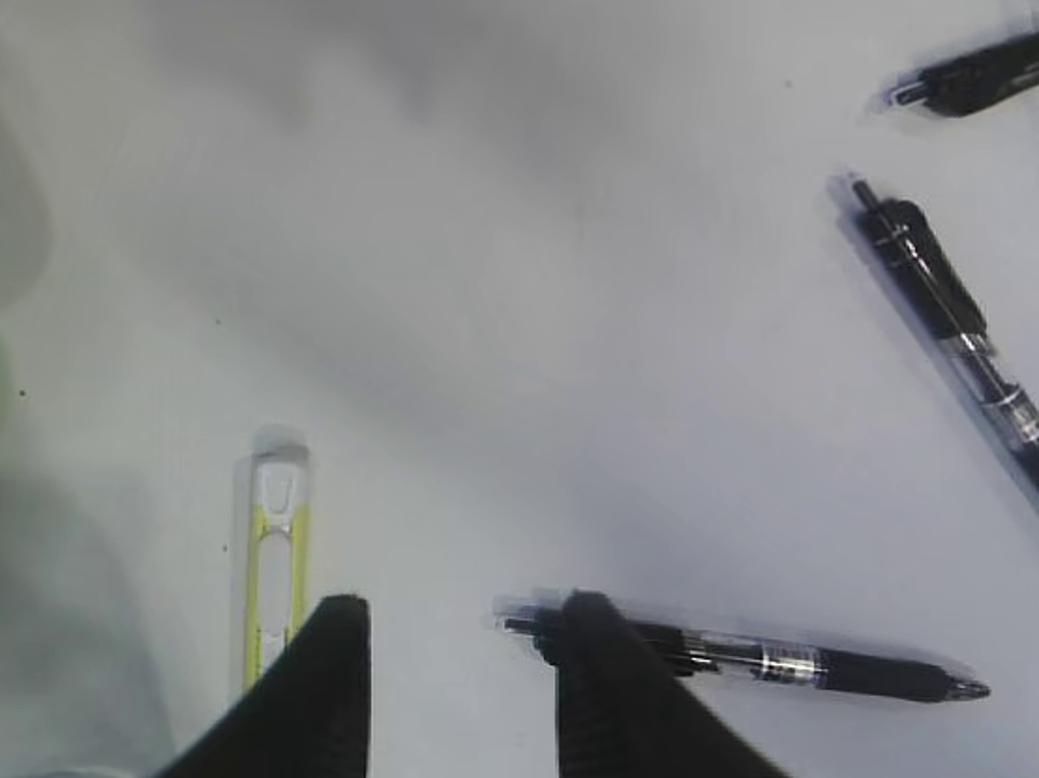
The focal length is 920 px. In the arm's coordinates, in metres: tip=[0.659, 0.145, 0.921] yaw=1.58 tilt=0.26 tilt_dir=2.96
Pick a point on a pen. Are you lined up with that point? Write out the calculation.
Pen: at (895, 225)
Spot straight below the gripper: (435, 474)
Error right in the image ≈ 0.127 m
Error up in the image ≈ 0.071 m
Image right, in the arm's axes = (cos(yaw), sin(yaw)) = (cos(1.58), sin(1.58)) = (-0.009, 1.000)
Image up, in the arm's axes = (-sin(yaw), cos(yaw)) = (-1.000, -0.009)
Move = error right * image right + error up * image up = 0.127 * (-0.009, 1.000) + 0.071 * (-1.000, -0.009) = (-0.072, 0.126) m
Target = tip + move = (0.659, 0.145) + (-0.072, 0.126) = (0.587, 0.271) m
Length of the move = sqrt((-0.072)^2 + 0.126^2) = 0.145 m
Lined up (within 0.02 m)? 0.145 >= 0.02, so no
